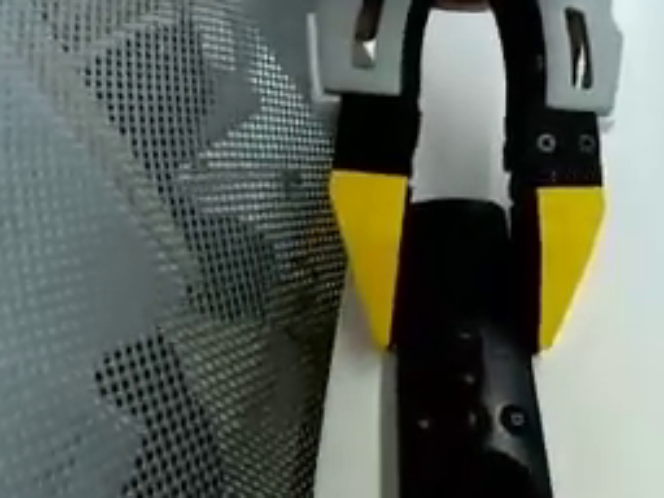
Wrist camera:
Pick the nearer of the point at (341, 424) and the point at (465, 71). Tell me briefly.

The point at (341, 424).

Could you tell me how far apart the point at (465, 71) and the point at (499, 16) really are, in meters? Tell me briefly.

About 0.126 meters apart.

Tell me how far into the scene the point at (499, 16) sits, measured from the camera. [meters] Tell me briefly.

Roughly 0.166 meters.

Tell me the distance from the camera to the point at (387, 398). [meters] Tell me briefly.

0.156 meters.

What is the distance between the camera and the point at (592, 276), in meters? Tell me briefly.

Depth: 0.173 meters.

